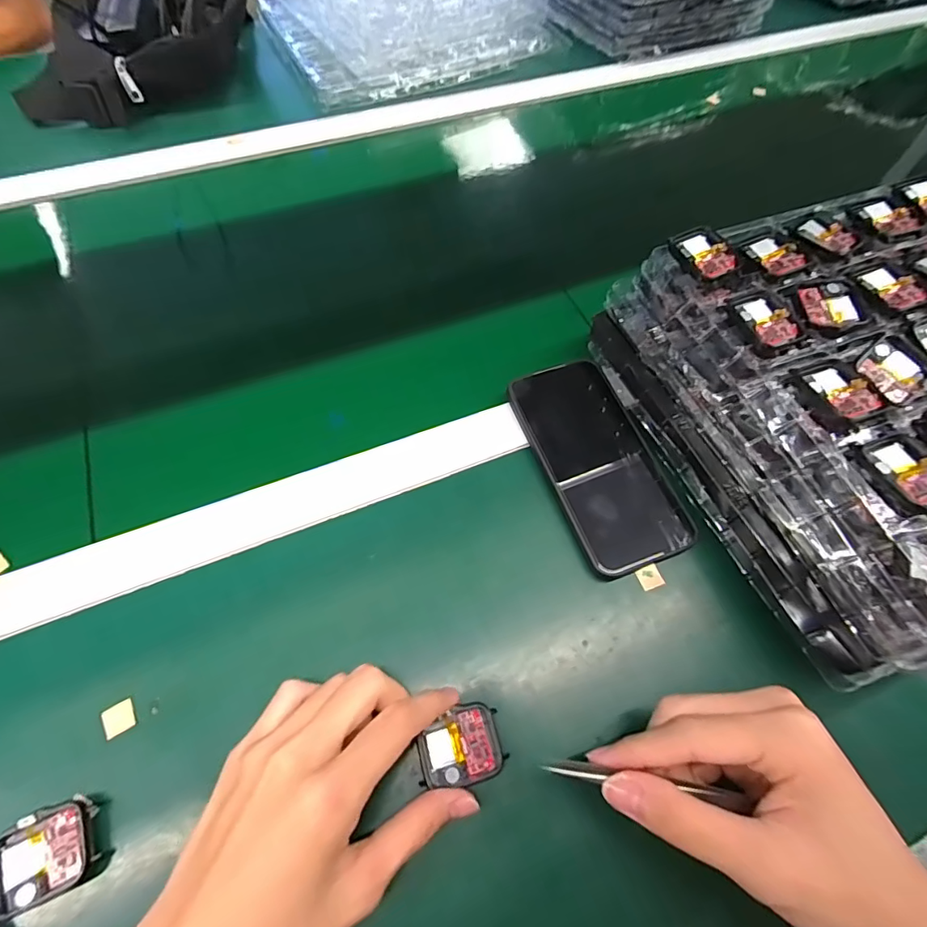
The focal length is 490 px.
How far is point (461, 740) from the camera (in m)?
0.27
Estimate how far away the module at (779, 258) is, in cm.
33.7
